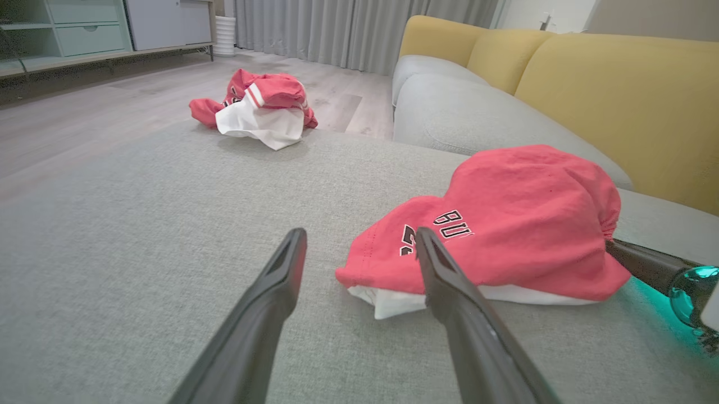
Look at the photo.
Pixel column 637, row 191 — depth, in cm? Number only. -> 67.0
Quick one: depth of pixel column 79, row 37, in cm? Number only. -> 135.6
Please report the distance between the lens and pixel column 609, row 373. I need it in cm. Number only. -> 17.4
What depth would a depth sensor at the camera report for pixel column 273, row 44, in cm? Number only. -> 341.8
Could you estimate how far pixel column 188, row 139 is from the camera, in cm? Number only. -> 35.6
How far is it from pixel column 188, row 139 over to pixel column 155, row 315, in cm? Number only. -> 27.0
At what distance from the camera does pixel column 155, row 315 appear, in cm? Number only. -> 16.4
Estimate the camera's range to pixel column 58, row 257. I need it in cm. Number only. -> 18.4
